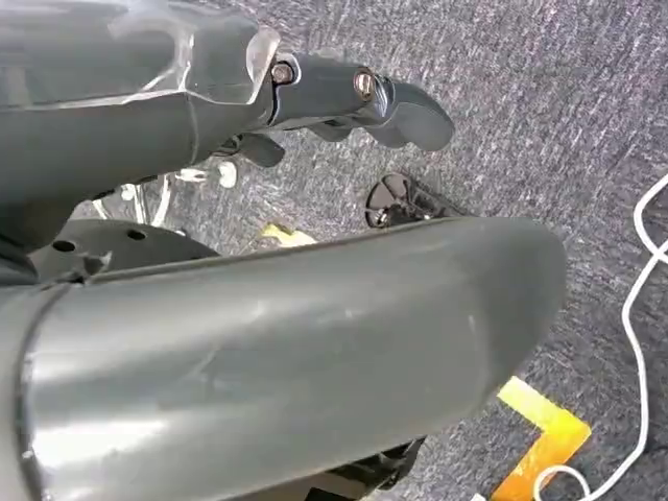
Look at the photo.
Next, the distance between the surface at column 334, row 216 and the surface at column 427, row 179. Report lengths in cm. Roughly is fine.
17 cm or so.
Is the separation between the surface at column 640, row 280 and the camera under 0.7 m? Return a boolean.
true
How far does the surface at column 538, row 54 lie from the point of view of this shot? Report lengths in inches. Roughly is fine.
Estimated at 22 in.
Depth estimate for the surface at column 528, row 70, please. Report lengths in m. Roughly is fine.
Maybe 0.56 m.
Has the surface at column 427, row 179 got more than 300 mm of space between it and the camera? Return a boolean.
true
